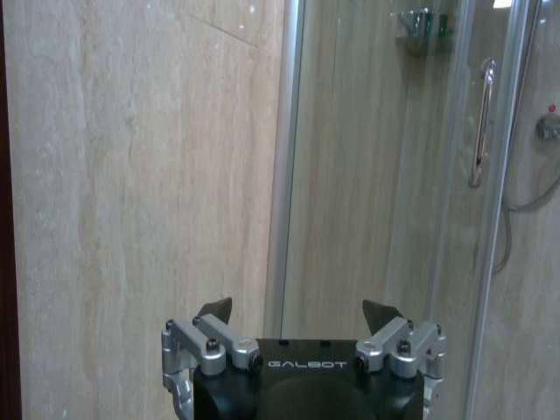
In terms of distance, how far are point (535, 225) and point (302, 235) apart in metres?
0.926

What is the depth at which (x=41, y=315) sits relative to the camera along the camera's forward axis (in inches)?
16.22

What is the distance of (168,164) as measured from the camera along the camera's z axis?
521 mm

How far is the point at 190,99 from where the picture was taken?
53.8 cm

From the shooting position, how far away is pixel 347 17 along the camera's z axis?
1.996ft

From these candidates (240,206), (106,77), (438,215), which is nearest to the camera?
(106,77)

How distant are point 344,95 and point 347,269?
280mm

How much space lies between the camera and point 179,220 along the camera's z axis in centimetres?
55.0

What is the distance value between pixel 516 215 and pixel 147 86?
125.1 cm

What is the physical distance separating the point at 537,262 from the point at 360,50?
0.956 meters

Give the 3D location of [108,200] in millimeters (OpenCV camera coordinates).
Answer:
(-283, -14, 457)

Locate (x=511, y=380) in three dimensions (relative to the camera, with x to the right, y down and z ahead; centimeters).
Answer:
(85.7, 47.5, 107.0)

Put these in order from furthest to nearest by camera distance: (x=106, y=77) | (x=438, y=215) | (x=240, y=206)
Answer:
(x=240, y=206) → (x=438, y=215) → (x=106, y=77)

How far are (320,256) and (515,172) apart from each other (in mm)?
796

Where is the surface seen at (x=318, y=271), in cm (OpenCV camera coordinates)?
(8.1, 10.3, 66.1)

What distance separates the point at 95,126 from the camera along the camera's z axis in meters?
0.433

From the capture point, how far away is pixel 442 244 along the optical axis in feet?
1.640

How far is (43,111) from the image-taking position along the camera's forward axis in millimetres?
388

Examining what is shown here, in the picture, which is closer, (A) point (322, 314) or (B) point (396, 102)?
(B) point (396, 102)

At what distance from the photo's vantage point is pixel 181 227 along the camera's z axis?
1.817 ft

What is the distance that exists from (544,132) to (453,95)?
0.823 meters

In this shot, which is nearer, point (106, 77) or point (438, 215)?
point (106, 77)

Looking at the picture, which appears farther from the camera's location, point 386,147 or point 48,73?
point 386,147
